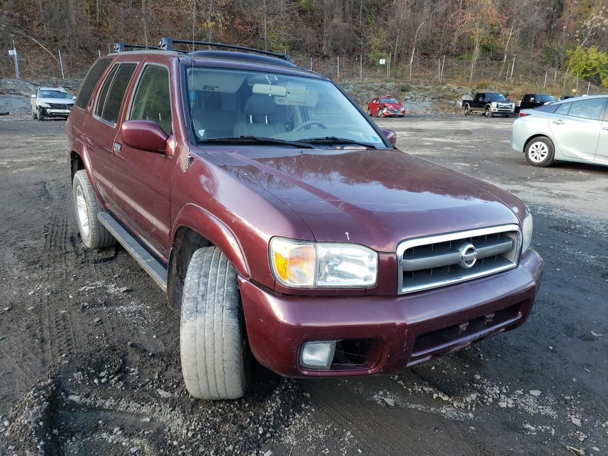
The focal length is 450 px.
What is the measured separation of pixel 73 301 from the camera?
3.38 meters

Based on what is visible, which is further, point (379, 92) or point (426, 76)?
point (426, 76)

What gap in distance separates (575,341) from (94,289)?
3527 millimetres

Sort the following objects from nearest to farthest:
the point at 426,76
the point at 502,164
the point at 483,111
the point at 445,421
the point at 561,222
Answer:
the point at 445,421
the point at 561,222
the point at 502,164
the point at 483,111
the point at 426,76

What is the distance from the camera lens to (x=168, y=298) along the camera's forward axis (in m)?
2.63

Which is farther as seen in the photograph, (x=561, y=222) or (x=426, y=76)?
(x=426, y=76)

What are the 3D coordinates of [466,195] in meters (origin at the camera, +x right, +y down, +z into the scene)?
(0.85, -0.17, 2.38)

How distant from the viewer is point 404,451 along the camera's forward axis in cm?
207

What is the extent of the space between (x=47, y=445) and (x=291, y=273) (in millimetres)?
1330

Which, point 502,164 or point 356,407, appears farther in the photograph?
point 502,164

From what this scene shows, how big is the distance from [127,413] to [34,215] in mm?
4159

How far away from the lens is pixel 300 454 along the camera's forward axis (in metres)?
2.03

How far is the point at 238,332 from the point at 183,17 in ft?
140

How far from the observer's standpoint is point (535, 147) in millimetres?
9656

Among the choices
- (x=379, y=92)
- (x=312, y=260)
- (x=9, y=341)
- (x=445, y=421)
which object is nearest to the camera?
(x=312, y=260)

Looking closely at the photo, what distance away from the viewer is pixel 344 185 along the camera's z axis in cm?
229

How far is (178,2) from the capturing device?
35.8 meters

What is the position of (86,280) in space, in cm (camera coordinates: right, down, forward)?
(-179, 43, 372)

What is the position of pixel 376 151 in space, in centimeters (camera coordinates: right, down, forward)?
(50, -53, 313)

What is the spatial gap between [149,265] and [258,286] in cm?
130

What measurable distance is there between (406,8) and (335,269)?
175ft

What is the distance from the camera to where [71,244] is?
4.54 m

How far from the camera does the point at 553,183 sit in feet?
26.4
